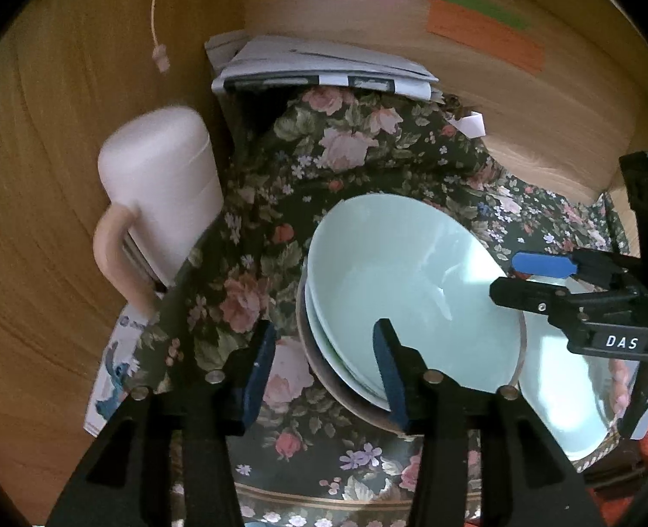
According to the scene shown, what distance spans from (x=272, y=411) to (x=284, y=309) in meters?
0.079

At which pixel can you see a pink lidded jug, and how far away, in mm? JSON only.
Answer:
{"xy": [162, 189], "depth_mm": 127}

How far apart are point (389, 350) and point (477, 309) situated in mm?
101

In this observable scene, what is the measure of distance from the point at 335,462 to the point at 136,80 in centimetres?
31.0

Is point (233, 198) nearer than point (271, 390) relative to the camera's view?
No

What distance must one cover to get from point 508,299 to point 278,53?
0.297 m

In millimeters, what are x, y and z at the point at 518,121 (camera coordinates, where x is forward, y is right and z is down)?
(306, 329, -237)

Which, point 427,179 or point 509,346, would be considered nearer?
point 509,346

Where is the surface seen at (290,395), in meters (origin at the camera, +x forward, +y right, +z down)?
(0.161, -0.022, 0.088)

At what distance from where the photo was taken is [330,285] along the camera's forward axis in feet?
0.476

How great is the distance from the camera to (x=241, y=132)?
0.303 metres

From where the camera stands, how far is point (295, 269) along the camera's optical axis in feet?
0.739

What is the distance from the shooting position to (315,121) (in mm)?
232

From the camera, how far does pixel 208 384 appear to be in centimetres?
7.1

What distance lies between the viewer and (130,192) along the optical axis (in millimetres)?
117

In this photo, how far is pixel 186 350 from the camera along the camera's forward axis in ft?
0.513

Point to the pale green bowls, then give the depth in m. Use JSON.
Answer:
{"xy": [411, 292], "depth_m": 0.171}

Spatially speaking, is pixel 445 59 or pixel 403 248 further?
pixel 445 59

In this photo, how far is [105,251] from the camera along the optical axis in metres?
0.106
